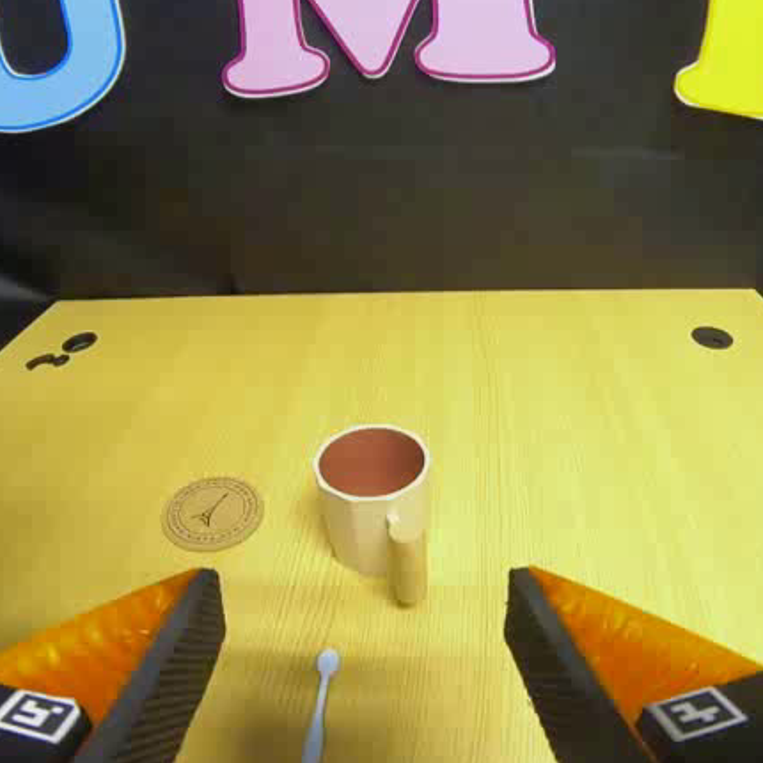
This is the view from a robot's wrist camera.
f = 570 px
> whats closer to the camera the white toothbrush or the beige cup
The white toothbrush
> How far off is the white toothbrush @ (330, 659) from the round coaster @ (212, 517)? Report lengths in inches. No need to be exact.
Around 7 in
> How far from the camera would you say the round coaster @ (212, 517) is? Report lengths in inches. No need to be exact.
Around 17 in
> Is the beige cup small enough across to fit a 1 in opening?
No
